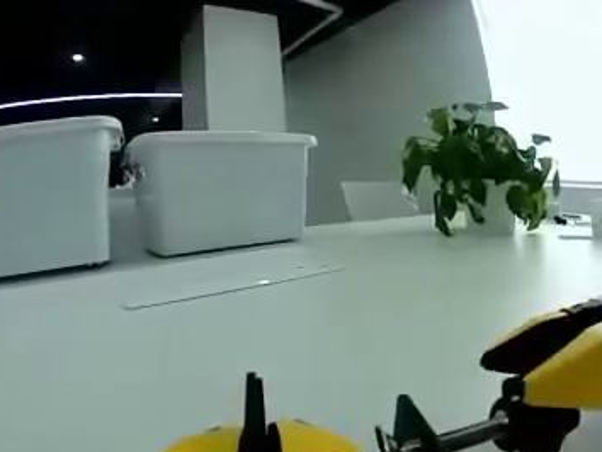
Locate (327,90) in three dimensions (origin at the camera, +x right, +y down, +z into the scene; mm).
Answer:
(317, -1507, 3815)

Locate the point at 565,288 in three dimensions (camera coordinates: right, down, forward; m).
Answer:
(0.304, 0.062, 0.322)

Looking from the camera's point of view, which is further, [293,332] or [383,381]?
[293,332]

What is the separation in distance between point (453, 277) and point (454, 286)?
0.129ft

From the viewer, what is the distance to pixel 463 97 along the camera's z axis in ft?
7.964

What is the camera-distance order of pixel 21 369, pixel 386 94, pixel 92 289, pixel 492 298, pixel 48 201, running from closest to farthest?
pixel 21 369 < pixel 492 298 < pixel 92 289 < pixel 48 201 < pixel 386 94

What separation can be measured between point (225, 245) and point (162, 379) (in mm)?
547

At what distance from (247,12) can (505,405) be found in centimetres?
355.3

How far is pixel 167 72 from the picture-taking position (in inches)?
174.10

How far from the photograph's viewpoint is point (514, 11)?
190.0cm

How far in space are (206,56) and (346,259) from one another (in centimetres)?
274.7

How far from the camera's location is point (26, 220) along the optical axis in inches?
19.63

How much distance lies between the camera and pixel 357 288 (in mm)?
401

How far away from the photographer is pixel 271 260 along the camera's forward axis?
23.29 inches

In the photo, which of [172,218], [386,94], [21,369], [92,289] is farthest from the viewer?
[386,94]

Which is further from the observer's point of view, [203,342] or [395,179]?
[395,179]

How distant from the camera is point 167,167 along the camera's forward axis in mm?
635

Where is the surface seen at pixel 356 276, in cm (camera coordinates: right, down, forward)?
(7.2, 6.4, 45.9)

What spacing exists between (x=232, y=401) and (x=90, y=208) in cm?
53.7

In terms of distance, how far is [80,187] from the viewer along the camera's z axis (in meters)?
0.548

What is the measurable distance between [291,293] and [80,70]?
4.862 m

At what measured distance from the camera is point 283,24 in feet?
11.966
